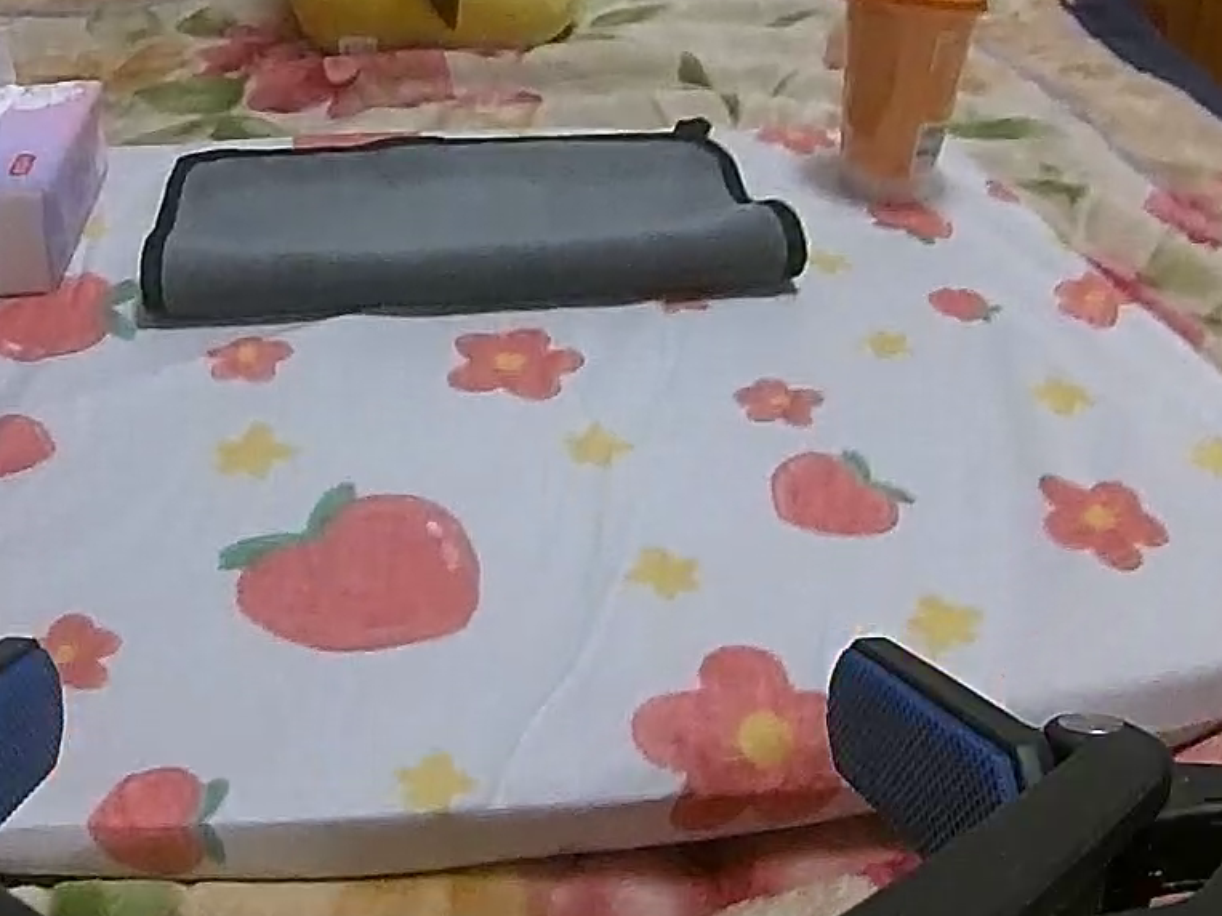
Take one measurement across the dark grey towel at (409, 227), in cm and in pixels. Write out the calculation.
Real size ~ 28.9 cm
Edge pixels: (144, 242), (788, 206)
Size in the image = sqrt((788 - 144)**2 + (242 - 206)**2) = 645 px
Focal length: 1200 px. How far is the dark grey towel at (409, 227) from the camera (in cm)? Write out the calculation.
Distance from the camera = focal length * real size / size in the image = 1200 * 28.9 / 645 = 53.8 cm
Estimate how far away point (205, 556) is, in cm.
36.9
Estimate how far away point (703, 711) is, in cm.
31.3
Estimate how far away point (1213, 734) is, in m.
0.315
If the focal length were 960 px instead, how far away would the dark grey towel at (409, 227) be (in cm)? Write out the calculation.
Distance from the camera = focal length * real size / size in the image = 960 * 28.9 / 645 = 43.0 cm
